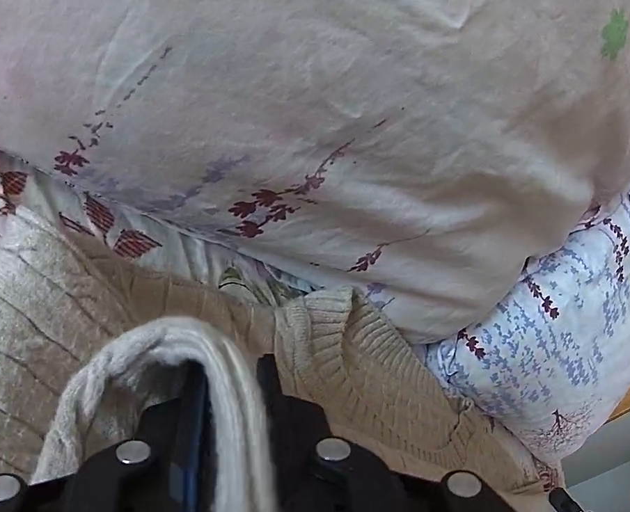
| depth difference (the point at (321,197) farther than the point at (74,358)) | 5.1 centimetres |
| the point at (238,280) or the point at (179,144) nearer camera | the point at (179,144) |
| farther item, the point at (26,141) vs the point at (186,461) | the point at (26,141) |
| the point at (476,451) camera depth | 30.6 centimetres |
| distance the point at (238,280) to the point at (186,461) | 12.8 centimetres |
